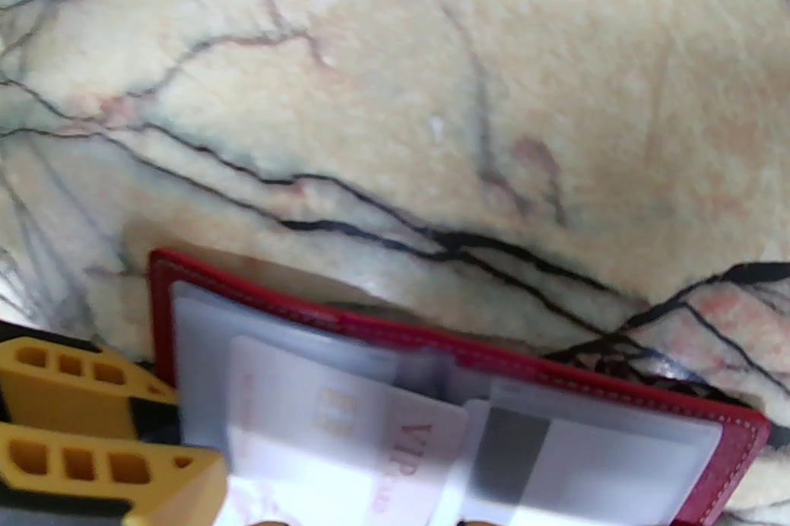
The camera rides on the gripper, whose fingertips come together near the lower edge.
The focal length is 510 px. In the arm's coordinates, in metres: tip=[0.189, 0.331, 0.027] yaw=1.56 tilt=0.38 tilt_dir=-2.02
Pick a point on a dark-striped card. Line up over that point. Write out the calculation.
Dark-striped card: at (518, 459)
Where the gripper would land: (415, 453)
Offset right in the image ~ 0.023 m
Offset up in the image ~ 0.002 m
Image right, in the arm's axes = (cos(yaw), sin(yaw)) = (cos(1.56), sin(1.56)) = (0.011, 1.000)
Image up, in the arm's axes = (-sin(yaw), cos(yaw)) = (-1.000, 0.011)
Move = offset right * image right + offset up * image up = 0.023 * (0.011, 1.000) + 0.002 * (-1.000, 0.011) = (-0.002, 0.023) m
Target = tip + move = (0.189, 0.331) + (-0.002, 0.023) = (0.187, 0.354) m
Length of the move = sqrt((-0.002)**2 + 0.023**2) = 0.023 m
Lined up before moving (within 0.02 m)? 0.023 >= 0.02, so no
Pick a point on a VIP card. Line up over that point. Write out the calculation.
VIP card: at (366, 443)
Where the gripper would land: (415, 453)
Offset right in the image ~ -0.011 m
Offset up in the image ~ 0.000 m
Image right, in the arm's axes = (cos(yaw), sin(yaw)) = (cos(1.56), sin(1.56)) = (0.011, 1.000)
Image up, in the arm's axes = (-sin(yaw), cos(yaw)) = (-1.000, 0.011)
Move = offset right * image right + offset up * image up = -0.011 * (0.011, 1.000) + 0.000 * (-1.000, 0.011) = (0.000, -0.011) m
Target = tip + move = (0.189, 0.331) + (0.000, -0.011) = (0.189, 0.320) m
Length of the move = sqrt(0.000**2 + (-0.011)**2) = 0.011 m
Lined up before moving (within 0.02 m)? 0.011 < 0.02, so yes
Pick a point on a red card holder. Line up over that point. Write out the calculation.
Red card holder: at (735, 462)
Where the gripper would land: (415, 453)
Offset right in the image ~ 0.075 m
Offset up in the image ~ 0.003 m
Image right, in the arm's axes = (cos(yaw), sin(yaw)) = (cos(1.56), sin(1.56)) = (0.011, 1.000)
Image up, in the arm's axes = (-sin(yaw), cos(yaw)) = (-1.000, 0.011)
Move = offset right * image right + offset up * image up = 0.075 * (0.011, 1.000) + 0.003 * (-1.000, 0.011) = (-0.002, 0.075) m
Target = tip + move = (0.189, 0.331) + (-0.002, 0.075) = (0.187, 0.406) m
Length of the move = sqrt((-0.002)**2 + 0.075**2) = 0.075 m
Lined up before moving (within 0.02 m)? 0.075 >= 0.02, so no
